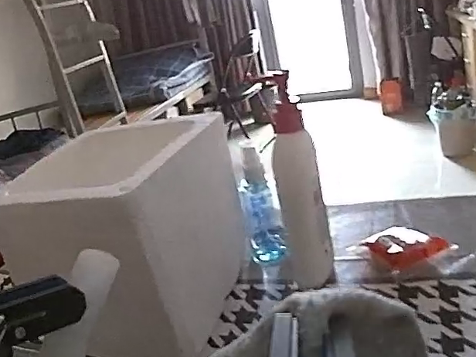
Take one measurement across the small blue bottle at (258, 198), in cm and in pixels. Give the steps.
Actual size: about 12.7 cm
Edge pixels: (247, 143), (271, 263)
Size in the image = sqrt((271 - 247)^2 + (263 - 143)^2) = 122 px
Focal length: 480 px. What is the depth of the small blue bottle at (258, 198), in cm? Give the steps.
Depth = focal length * actual size / size in the image = 480 * 12.7 / 122 = 50.0 cm
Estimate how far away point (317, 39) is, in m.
3.810
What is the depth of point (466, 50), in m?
2.659
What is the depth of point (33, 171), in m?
0.391
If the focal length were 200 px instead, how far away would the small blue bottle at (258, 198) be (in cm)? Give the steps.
Depth = focal length * actual size / size in the image = 200 * 12.7 / 122 = 20.8 cm
